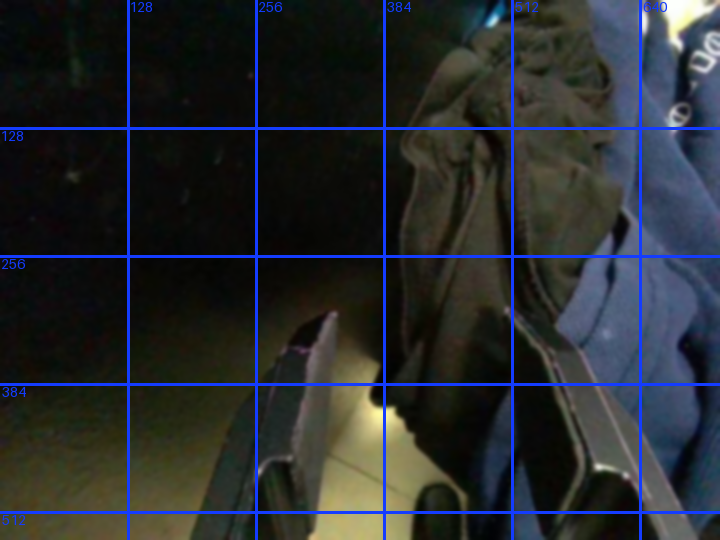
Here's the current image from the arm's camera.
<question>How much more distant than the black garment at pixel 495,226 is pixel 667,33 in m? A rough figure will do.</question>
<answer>0.07</answer>
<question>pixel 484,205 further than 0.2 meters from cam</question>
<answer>No</answer>
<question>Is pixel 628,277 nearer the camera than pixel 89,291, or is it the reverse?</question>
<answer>pixel 89,291</answer>
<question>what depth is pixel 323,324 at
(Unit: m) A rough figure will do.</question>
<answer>0.10</answer>
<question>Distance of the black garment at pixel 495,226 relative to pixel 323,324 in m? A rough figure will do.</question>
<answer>0.06</answer>
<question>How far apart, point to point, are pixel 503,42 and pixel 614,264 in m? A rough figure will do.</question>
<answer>0.11</answer>
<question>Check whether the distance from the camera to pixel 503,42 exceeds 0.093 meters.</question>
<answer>Yes</answer>
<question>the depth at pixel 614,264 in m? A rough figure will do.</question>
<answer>0.13</answer>
